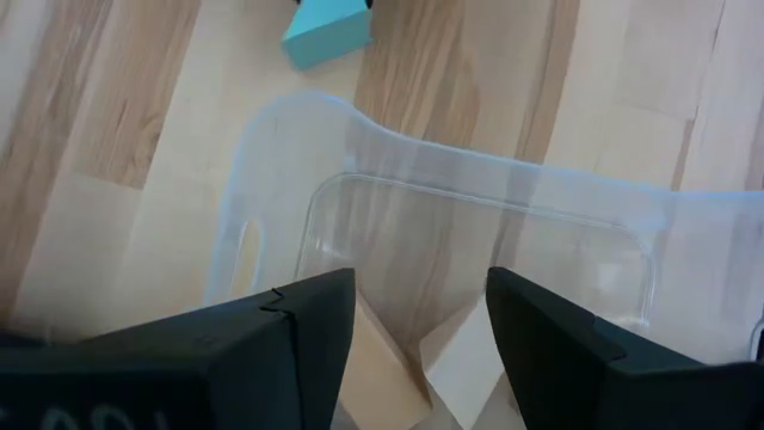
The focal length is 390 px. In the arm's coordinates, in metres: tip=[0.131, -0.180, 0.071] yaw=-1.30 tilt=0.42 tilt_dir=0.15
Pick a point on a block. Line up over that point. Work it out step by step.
Block: at (462, 366)
Going straight down, the gripper lands at: (397, 269)
Offset right in the picture ≈ 0.025 m
Offset up in the picture ≈ -0.038 m
Picture right, in the arm's axes = (cos(yaw), sin(yaw)) = (cos(-1.30), sin(-1.30)) = (0.267, -0.964)
Picture up, in the arm's axes = (-sin(yaw), cos(yaw)) = (0.964, 0.267)
Move = offset right × picture right + offset up × picture up = 0.025 × (0.267, -0.964) + (-0.038) × (0.964, 0.267) = (-0.030, -0.034) m
Target = tip + move = (0.131, -0.180) + (-0.030, -0.034) = (0.101, -0.214) m
Distance to move = √((-0.030)² + (-0.034)²) = 0.045 m
Lined up before the move (within 0.02 m)? 0.045 ≥ 0.02, so no
